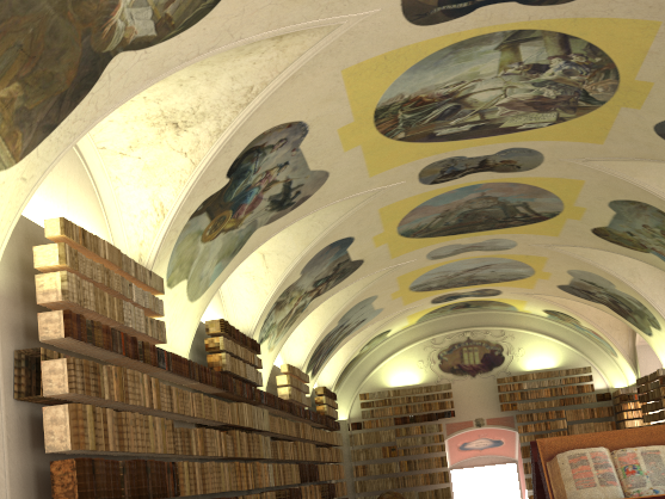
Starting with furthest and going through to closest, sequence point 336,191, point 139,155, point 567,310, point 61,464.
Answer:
point 567,310 > point 336,191 > point 139,155 > point 61,464

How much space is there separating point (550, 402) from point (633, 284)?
33.0 ft

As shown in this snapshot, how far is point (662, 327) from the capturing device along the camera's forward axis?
99.1 feet

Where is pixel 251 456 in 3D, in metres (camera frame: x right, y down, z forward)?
(-1.51, 3.84, 19.46)

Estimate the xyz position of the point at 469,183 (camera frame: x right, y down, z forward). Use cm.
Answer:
(282, -135, 2189)

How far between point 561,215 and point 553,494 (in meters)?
16.9

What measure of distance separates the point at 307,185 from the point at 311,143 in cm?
182

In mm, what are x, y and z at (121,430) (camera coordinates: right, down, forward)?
(-2376, 2033, 11780)

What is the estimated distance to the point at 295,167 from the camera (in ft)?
55.7

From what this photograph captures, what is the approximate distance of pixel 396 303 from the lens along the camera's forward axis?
1334 inches

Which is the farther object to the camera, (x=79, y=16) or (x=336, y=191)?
(x=336, y=191)

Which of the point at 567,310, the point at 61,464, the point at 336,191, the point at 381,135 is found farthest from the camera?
the point at 567,310

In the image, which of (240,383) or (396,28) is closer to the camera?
(396,28)

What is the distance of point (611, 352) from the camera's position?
38.4 metres

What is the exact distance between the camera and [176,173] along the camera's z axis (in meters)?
14.4

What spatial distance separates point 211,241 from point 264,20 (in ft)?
17.9

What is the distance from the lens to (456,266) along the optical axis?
30739 mm

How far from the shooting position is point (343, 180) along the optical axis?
18991mm

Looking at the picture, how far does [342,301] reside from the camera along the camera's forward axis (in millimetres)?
29291

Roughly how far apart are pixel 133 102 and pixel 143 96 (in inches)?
6.6

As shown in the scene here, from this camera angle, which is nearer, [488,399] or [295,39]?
[295,39]

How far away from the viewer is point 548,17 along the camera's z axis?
556 inches

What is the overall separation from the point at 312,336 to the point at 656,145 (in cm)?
1360
